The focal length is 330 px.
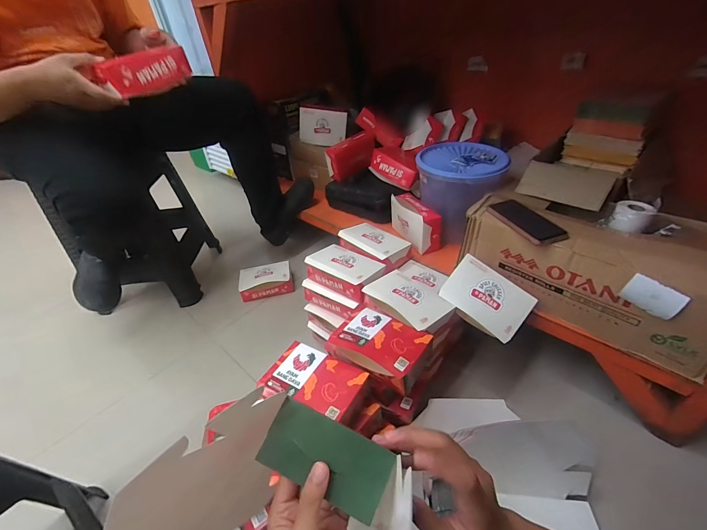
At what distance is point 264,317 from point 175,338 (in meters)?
0.289

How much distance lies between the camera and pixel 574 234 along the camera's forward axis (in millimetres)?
676

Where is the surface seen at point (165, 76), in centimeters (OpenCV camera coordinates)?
(-42.1, -42.4, 74.5)

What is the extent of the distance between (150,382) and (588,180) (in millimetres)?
1297

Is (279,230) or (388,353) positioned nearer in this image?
(388,353)

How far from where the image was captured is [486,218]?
2.480 feet

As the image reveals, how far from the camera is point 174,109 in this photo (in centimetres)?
97.1

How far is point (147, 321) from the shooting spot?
1.091 meters

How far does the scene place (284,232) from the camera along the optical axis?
1.226 metres

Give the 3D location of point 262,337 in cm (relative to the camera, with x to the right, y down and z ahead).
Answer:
(-30.0, 24.1, 109.9)

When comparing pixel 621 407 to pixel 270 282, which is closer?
pixel 621 407

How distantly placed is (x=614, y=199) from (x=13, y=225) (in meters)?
2.643

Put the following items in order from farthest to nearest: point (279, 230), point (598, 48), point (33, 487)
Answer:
point (279, 230)
point (598, 48)
point (33, 487)

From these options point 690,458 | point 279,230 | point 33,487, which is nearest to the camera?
point 33,487

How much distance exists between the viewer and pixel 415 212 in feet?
2.986

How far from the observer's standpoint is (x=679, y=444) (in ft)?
2.324

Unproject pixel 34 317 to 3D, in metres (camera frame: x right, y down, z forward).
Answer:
(-1.072, 0.177, 1.116)

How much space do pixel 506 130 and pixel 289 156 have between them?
0.848 meters

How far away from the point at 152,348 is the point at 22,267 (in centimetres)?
90.5

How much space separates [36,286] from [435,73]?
69.89 inches

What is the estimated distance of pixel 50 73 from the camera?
2.144ft

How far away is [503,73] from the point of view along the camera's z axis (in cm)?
113.2

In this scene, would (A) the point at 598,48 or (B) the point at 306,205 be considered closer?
(A) the point at 598,48
